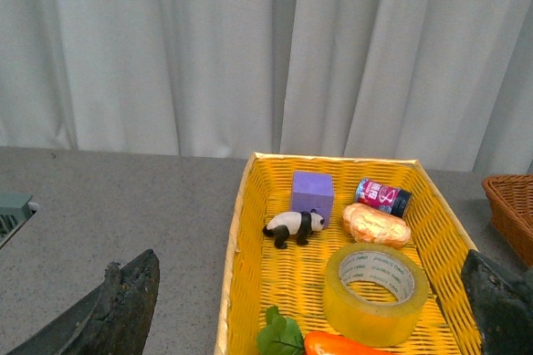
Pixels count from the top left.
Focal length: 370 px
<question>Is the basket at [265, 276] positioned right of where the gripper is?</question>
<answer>no</answer>
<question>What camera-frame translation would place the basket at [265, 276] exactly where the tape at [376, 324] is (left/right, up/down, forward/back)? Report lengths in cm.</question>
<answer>11.5 cm to the right, 2.7 cm down and 9.8 cm back</answer>
